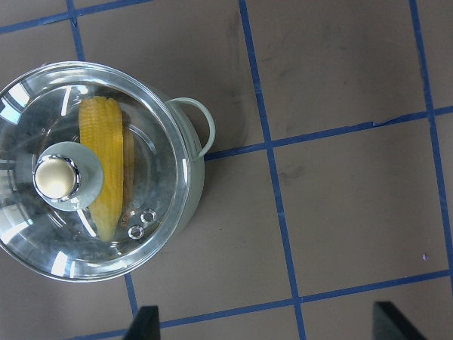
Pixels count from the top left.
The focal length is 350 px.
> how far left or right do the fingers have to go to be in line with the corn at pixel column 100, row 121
It comes to 17.5cm left.
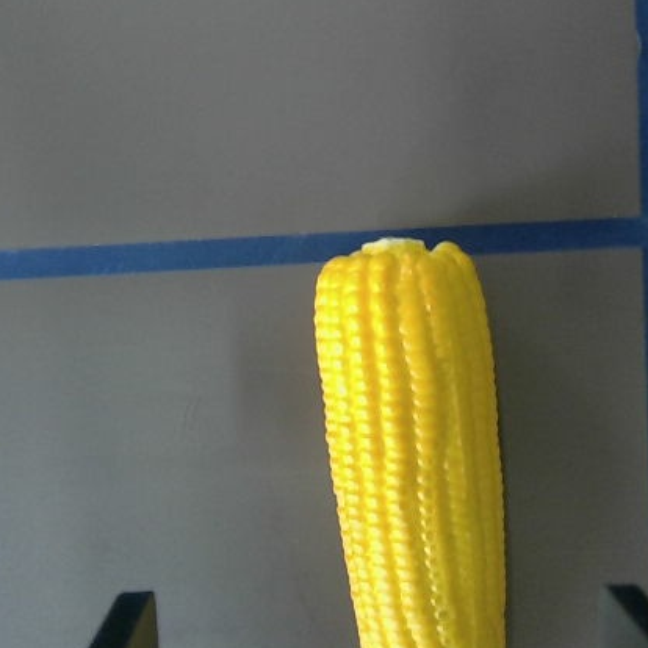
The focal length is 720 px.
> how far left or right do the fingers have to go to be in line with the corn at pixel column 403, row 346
It comes to 1.1cm right.
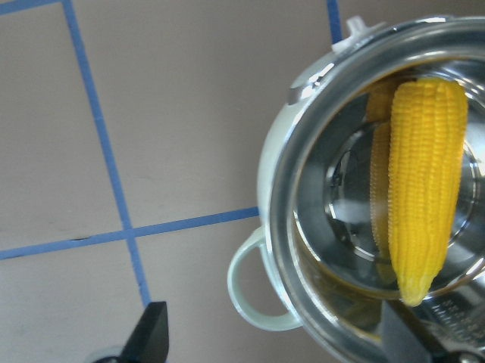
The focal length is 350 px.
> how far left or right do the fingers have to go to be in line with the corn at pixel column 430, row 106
It comes to 11.4cm right.
